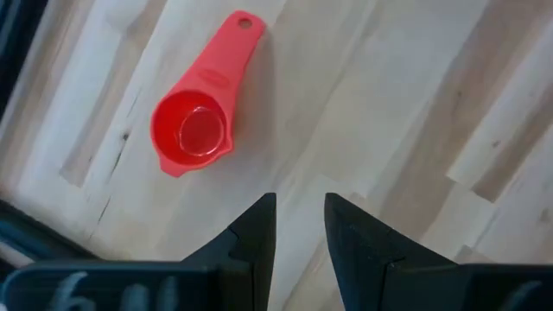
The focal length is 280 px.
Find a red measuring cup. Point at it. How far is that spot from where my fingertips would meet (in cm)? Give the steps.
Where the fingertips would meet: at (304, 206), depth ≈ 11.0 cm
Red measuring cup: at (191, 126), depth ≈ 23.1 cm
Forward = object depth − fingertip depth = 23.1 − 11.0 = 12.1 cm
Right of the fingertips ≈ -8.2 cm
Down from the fingertips ≈ -4.5 cm
Total distance = √(forward² + right² + down²) = √(12.1² + (-8.2)² + (-4.5)²) = 15.3 cm
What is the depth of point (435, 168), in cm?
22.2
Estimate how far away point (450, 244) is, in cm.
22.7
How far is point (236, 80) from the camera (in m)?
0.207
